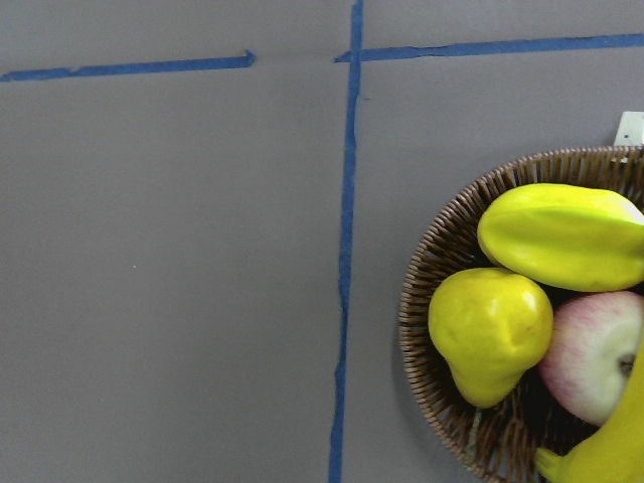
Q1. Distance of the spot at pixel (306, 65) from the lens, in cm? Just the number.
A1. 39.1

Q2. What is the true 3D distance from the spot at pixel (557, 277) to the spot at pixel (224, 84), in cm? Just the number.
A2. 30.2

Q3. depth check: the spot at pixel (21, 165) beyond the spot at pixel (256, 409)? Return a boolean.
A3. true

Q4. Find the distance between the spot at pixel (21, 165) and the spot at pixel (193, 186). I need it in cm. Just the number.
A4. 17.6

